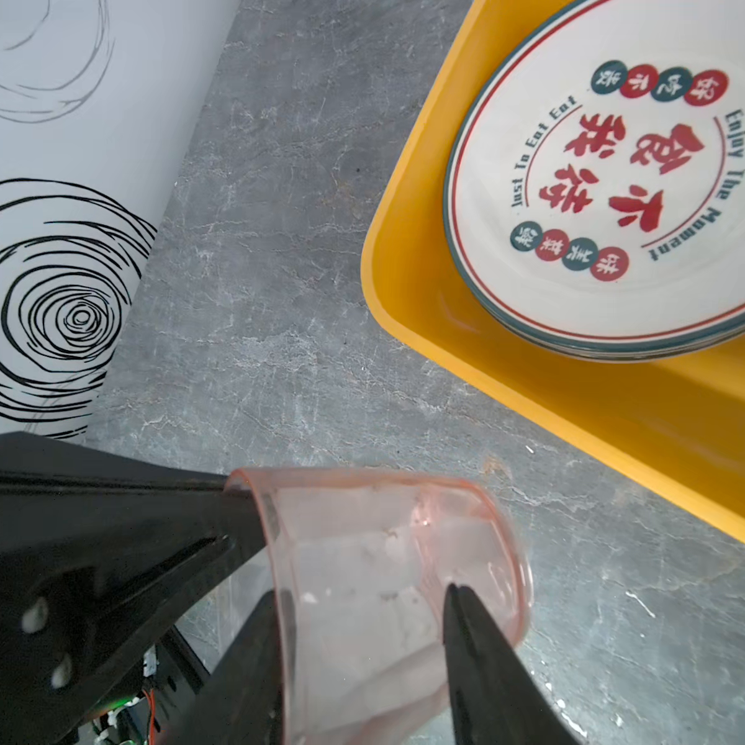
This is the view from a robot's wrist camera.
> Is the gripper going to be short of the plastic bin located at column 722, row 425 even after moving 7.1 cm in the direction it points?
Yes.
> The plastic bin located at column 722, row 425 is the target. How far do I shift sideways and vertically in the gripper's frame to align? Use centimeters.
18.4 to the right, 3.2 down
